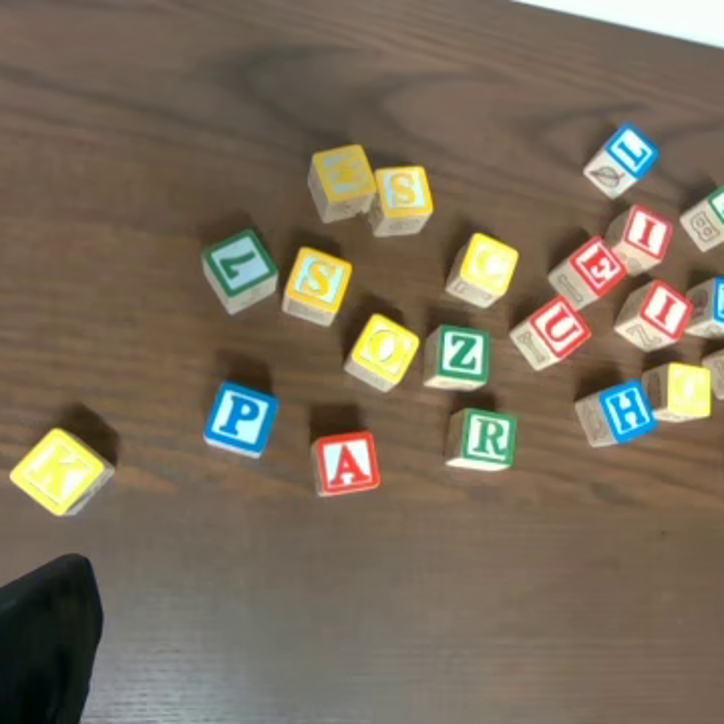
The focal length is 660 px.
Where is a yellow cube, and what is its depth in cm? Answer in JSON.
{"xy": [320, 272], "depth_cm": 35.4}
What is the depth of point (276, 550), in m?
0.347
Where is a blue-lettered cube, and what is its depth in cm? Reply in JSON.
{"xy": [246, 409], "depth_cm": 32.9}
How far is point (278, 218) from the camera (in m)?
0.386
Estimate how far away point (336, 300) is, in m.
0.353
